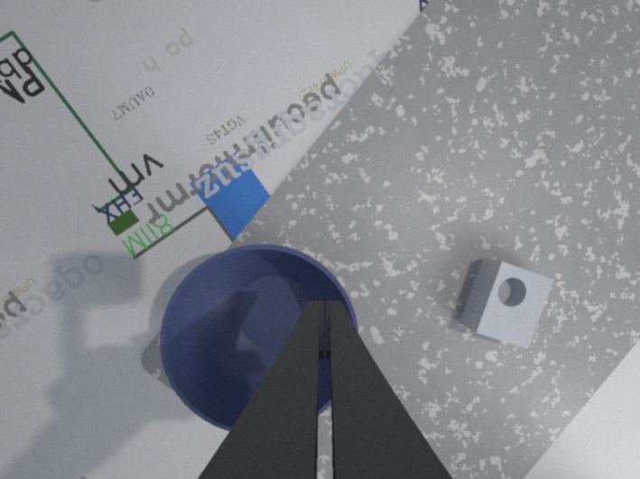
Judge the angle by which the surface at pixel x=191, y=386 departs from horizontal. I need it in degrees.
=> 87 deg
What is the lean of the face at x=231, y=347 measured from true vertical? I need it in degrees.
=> 46 deg
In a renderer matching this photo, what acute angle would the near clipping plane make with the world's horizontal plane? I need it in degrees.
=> 3 deg
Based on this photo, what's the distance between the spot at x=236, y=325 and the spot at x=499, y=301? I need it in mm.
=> 239 mm
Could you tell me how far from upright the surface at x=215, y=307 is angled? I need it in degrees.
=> 43 deg
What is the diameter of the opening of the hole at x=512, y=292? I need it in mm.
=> 27 mm
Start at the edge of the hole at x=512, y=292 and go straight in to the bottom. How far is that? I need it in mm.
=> 11 mm
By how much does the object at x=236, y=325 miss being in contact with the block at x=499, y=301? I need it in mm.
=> 118 mm
